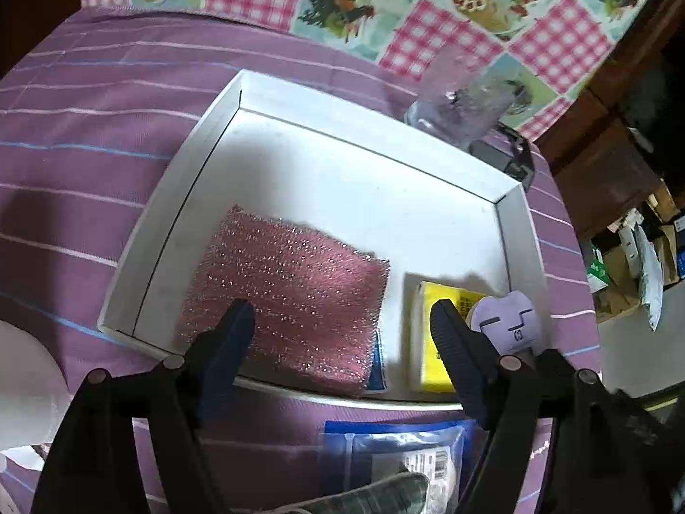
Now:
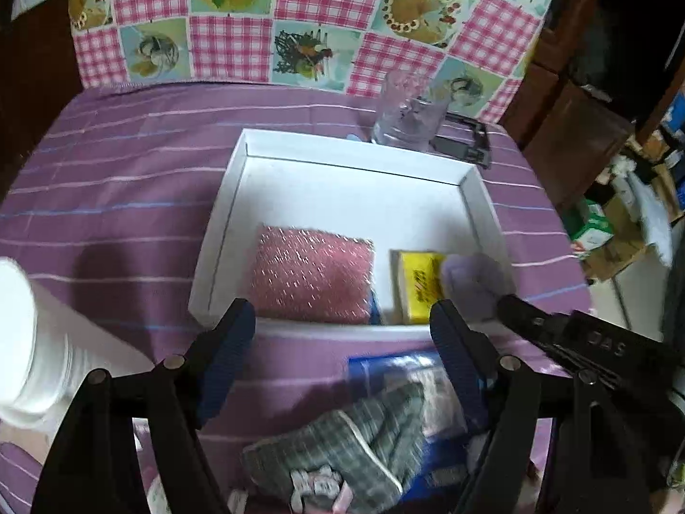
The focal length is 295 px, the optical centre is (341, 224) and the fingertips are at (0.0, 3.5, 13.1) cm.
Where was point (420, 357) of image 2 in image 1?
[424, 433]
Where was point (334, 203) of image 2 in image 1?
[342, 194]
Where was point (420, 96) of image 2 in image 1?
[467, 88]
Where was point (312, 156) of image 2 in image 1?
[325, 124]
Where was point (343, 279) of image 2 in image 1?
[339, 311]
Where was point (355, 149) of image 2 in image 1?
[383, 127]
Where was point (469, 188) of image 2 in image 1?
[508, 210]
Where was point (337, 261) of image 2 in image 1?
[335, 282]
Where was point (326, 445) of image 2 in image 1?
out of view
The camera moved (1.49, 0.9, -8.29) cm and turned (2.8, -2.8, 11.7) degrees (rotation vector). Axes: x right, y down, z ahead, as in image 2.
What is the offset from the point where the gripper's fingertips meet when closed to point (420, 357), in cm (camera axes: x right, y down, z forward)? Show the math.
Match in image 1: (424, 433)
Lens distortion: too large to triangulate
Estimated depth ≈ 20.8 cm
Right of the camera ≈ 6.2 cm
Down from the camera ≈ 10.4 cm
From the fingertips = (right, down, depth) − fingertips = (6.2, 10.4, 20.8) − (0.0, 3.5, 13.1) = (6.2, 6.9, 7.7) cm
Would the fingertips close on that exact spot? no
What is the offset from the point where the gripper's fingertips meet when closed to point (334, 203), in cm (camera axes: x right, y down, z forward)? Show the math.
Match in image 1: (342, 194)
Lens distortion: small
Corrected for the turn = (342, 194) rotated by (-2.8, 2.8, -11.7) degrees = (352, 207)
Disparity in x = 352 − 334 = 18 px
Pixels from centre = 352 − 341 = 11 px
Depth = (focal length × move right − pixels from centre × move ahead) ÷ disparity = (295 × 1.49 − 11 × (-8.29)) ÷ 18 = (439.55 − (-91.19)) ÷ 18 = 530.74 ÷ 18 = 29.5 cm
Right of the camera = (x − centre x) × depth ÷ focal length = (334 − 341) × 29.5 ÷ 295 = -0.7 cm
Down from the camera = (y − centre y) × depth ÷ focal length = (203 − 224) × 29.5 ÷ 295 = -2.1 cm
From the fingertips = (right, down, depth) − fingertips = (-0.7, -2.1, 29.5) − (0.0, 3.5, 13.1) = (-0.7, -5.6, 16.4) cm
Would the fingertips close on that exact spot? no
